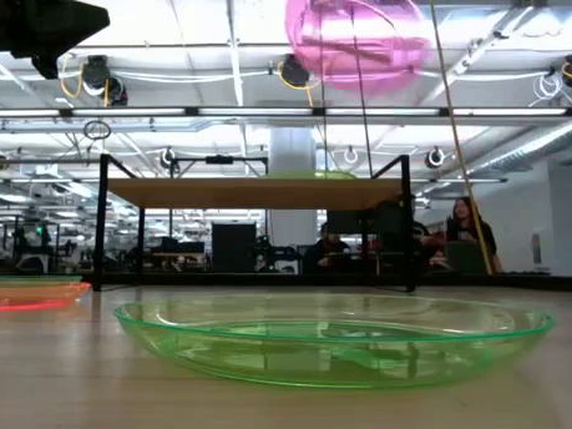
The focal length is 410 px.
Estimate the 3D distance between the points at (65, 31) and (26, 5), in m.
0.06
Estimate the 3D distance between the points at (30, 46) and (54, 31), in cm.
4.7
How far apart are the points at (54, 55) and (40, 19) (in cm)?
5.5
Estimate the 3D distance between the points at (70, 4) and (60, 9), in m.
0.01
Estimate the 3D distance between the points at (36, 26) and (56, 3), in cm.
3.7
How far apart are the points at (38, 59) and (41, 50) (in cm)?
2.9
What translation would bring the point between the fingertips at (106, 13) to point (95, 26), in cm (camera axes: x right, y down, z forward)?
-1.4, 1.3, 0.4
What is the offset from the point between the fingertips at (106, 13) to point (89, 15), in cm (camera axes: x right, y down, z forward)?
-1.2, 1.1, -1.6
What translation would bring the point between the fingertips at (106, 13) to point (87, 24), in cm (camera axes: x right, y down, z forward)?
-2.1, 1.1, 0.2
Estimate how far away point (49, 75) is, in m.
0.49
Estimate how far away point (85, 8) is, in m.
0.42
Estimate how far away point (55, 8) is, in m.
0.41
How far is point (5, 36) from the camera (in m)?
0.40
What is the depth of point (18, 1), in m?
0.38
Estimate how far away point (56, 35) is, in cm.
43.5
